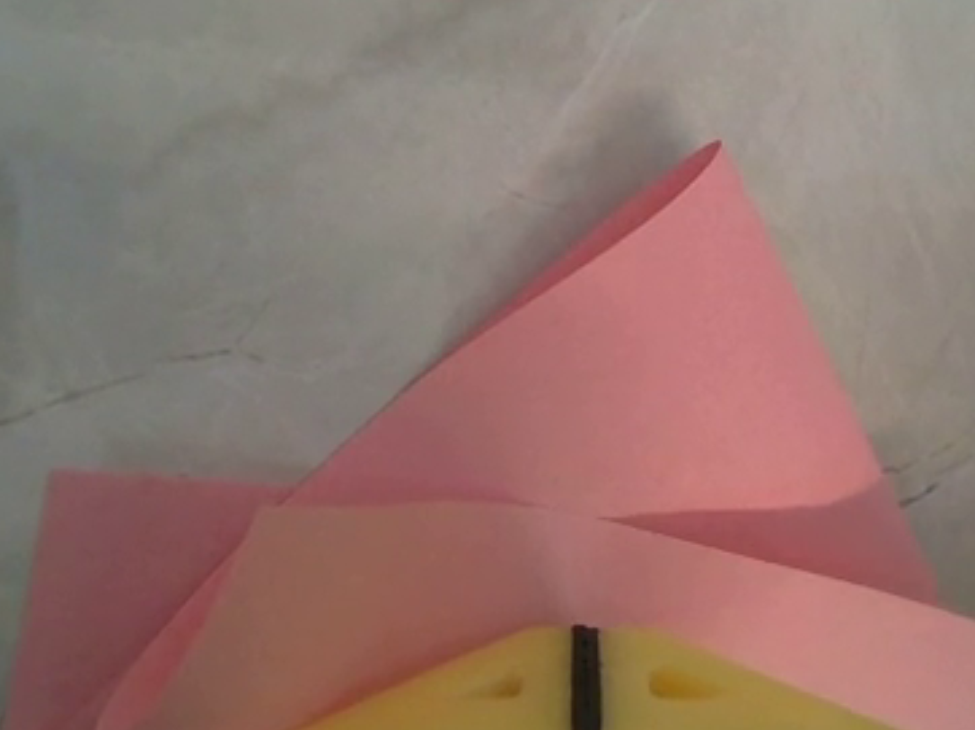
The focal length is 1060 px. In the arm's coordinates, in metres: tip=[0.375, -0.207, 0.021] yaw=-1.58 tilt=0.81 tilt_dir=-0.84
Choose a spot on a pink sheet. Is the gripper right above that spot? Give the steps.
Pink sheet: at (636, 451)
Spot straight below the gripper: (559, 675)
Gap right in the image ≈ 0.006 m
Gap up in the image ≈ 0.020 m
Image right, in the arm's axes = (cos(yaw), sin(yaw)) = (cos(-1.58), sin(-1.58)) = (-0.009, -1.000)
Image up, in the arm's axes = (-sin(yaw), cos(yaw)) = (1.000, -0.009)
Move = gap right · image right + gap up · image up = 0.006 · (-0.009, -1.000) + 0.020 · (1.000, -0.009) = (0.020, -0.006) m
Target = tip + move = (0.375, -0.207) + (0.020, -0.006) = (0.395, -0.213) m
Distance to move = √(0.020² + (-0.006)²) = 0.021 m
Lined up (within 0.02 m)? 0.021 ≥ 0.02, so no
